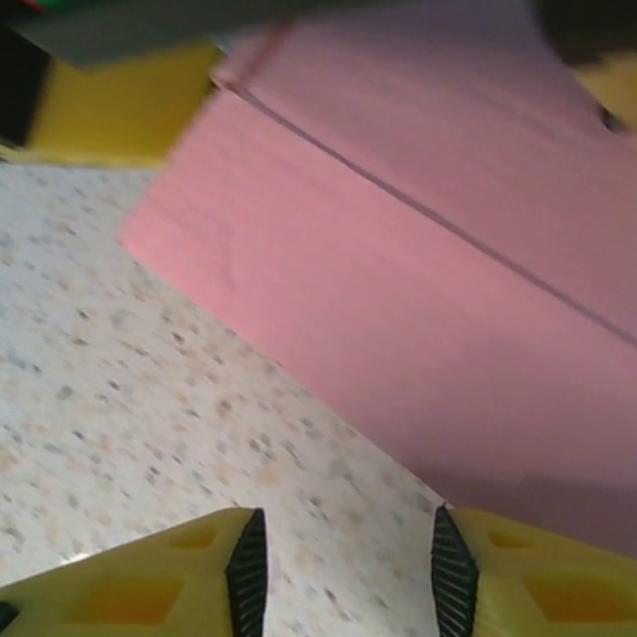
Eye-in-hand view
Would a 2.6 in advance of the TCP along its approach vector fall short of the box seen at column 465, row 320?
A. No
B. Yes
A. No
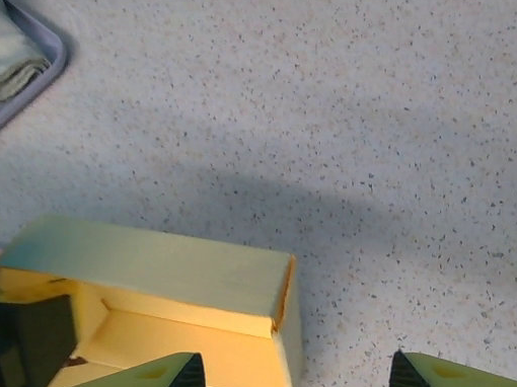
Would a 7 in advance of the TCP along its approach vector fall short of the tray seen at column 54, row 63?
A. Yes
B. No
A. Yes
